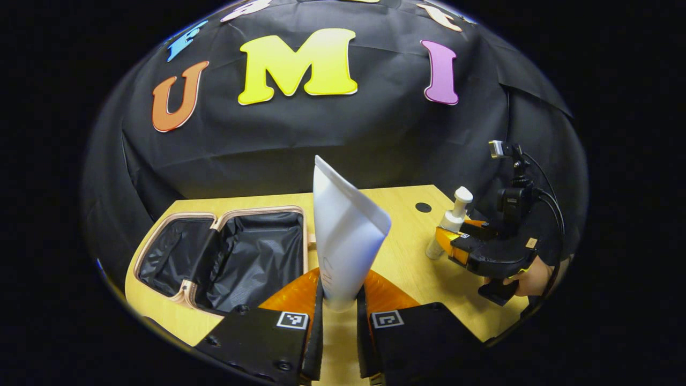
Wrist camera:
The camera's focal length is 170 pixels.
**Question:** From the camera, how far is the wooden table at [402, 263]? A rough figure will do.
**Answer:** 316 mm

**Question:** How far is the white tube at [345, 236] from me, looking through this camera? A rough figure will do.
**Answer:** 72 mm

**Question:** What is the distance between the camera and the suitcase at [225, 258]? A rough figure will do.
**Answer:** 278 mm

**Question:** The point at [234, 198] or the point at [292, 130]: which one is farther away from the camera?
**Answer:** the point at [234, 198]

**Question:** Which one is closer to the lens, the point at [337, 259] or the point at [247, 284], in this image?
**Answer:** the point at [337, 259]

